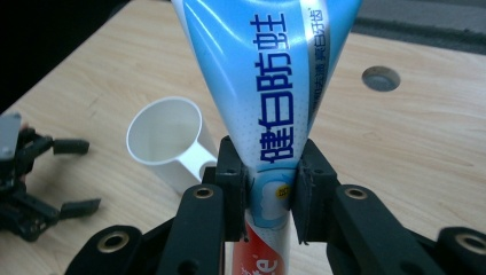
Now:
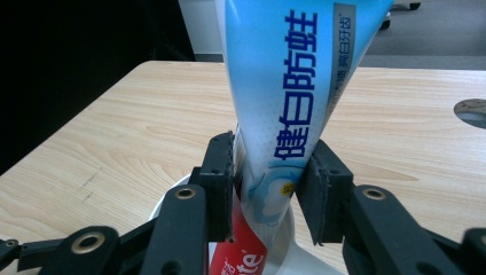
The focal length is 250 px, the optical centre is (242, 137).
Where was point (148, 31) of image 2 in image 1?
out of view
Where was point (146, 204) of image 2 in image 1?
[133, 122]
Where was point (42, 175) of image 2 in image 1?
[58, 96]
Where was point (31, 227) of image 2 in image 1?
[56, 131]
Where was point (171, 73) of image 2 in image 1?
[158, 14]
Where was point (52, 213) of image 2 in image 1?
[69, 123]
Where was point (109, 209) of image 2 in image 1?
[109, 123]
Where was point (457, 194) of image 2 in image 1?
[332, 131]
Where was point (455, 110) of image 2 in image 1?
[364, 73]
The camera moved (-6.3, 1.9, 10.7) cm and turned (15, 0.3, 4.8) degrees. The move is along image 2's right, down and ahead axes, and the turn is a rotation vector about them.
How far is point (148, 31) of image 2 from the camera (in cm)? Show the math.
Match in image 1: out of view, so can't triangulate
Depth ≈ 133.9 cm
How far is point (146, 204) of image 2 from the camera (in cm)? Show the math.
Match in image 1: (133, 122)
Lens distortion: small
With the camera's turn undone = (133, 122) rotated by (-15, -0.3, -4.8) degrees = (131, 198)
Parallax in x = 131 − 146 = -15 px
Pixels from centre = 131 − 242 = -111 px
Depth = (focal length × move right − pixels from centre × move ahead) / parallax = (250 × (-6.3) − (-111) × 10.7) / (-15) = (-1575 − (-1187.7)) / (-15) = -387.3 / (-15) = 25.8 cm
